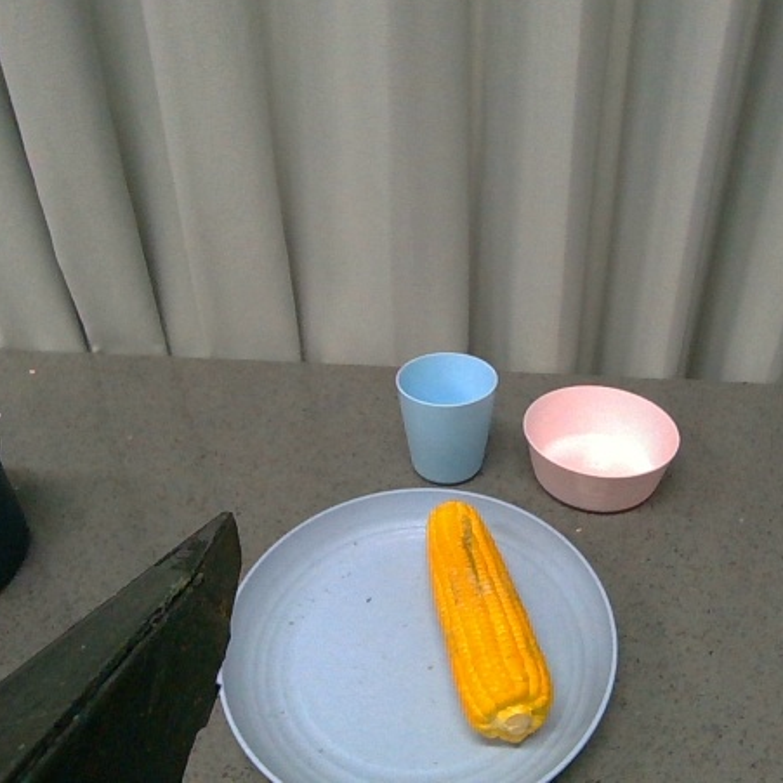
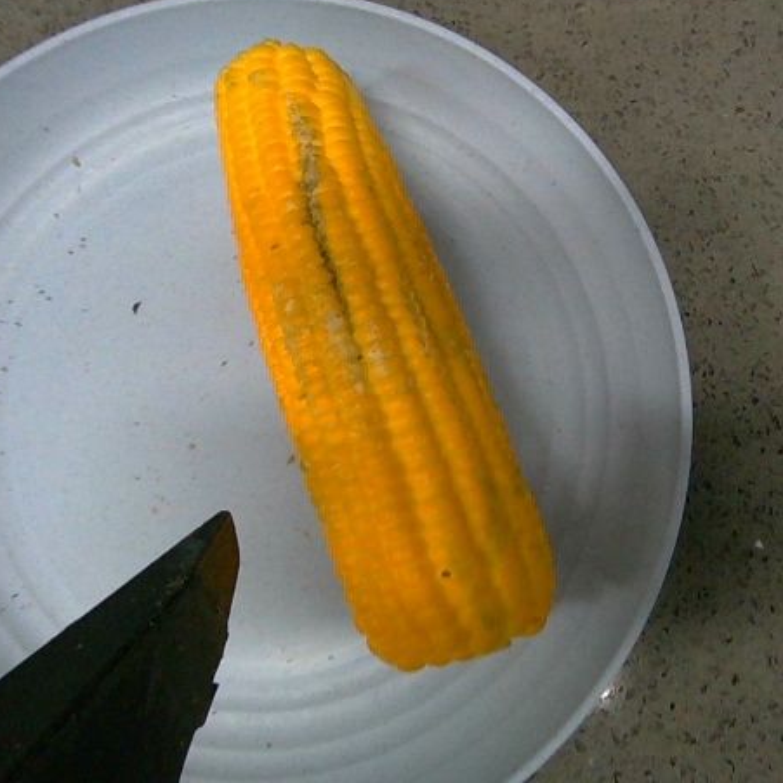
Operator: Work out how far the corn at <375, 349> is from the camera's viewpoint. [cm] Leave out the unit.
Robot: 14.5
